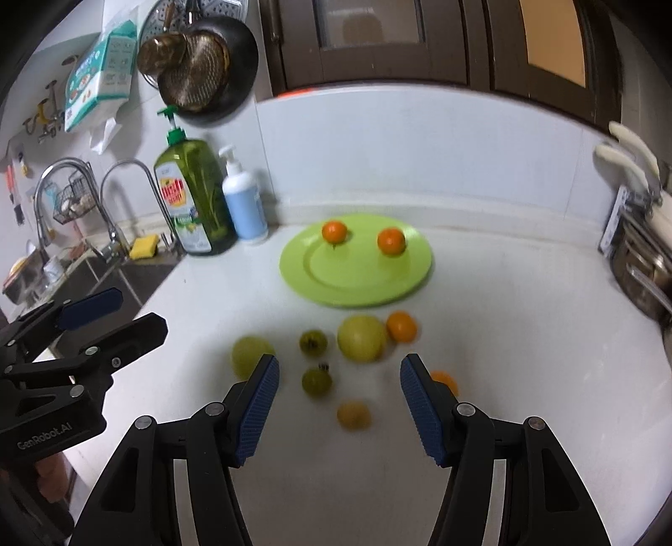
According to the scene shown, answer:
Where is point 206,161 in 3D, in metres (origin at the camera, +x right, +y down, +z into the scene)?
(-0.226, -0.216, 0.359)

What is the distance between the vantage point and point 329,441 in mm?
203

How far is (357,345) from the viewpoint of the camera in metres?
0.236

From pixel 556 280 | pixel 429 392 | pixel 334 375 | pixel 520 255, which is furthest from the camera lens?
pixel 520 255

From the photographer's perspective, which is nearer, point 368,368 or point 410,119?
point 368,368

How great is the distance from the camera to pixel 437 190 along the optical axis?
41.0 cm

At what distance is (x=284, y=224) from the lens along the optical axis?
1.664ft

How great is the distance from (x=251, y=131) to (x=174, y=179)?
16.4 centimetres

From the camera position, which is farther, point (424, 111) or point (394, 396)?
point (424, 111)

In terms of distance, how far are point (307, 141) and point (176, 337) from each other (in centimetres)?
37.9

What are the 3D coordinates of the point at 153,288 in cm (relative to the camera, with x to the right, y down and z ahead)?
(-38.1, -0.1, 43.3)

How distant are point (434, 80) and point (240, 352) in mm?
513

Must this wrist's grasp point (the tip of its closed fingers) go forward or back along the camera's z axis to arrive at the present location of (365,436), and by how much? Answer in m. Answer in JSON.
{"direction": "forward", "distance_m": 0.074}

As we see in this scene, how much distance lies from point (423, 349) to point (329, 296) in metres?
0.128

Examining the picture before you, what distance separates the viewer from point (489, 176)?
364mm

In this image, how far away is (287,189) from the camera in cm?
46.8

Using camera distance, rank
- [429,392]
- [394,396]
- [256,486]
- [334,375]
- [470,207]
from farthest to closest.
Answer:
[470,207]
[334,375]
[394,396]
[256,486]
[429,392]

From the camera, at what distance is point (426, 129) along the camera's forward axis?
0.342 meters

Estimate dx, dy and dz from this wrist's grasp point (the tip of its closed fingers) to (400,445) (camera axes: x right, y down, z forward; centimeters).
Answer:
(5.2, 10.1, 6.3)

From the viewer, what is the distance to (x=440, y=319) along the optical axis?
29.2cm

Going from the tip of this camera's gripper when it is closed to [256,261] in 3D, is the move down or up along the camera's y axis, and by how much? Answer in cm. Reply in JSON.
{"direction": "up", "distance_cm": 8.4}

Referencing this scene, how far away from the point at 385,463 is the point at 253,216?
412mm

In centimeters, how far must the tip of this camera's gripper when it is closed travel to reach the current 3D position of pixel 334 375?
13.6

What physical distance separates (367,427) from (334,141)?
16.43 inches

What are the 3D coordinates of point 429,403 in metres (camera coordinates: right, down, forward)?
(0.031, 0.039, 0.079)

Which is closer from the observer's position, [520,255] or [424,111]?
[424,111]

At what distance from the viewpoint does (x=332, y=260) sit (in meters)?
0.391
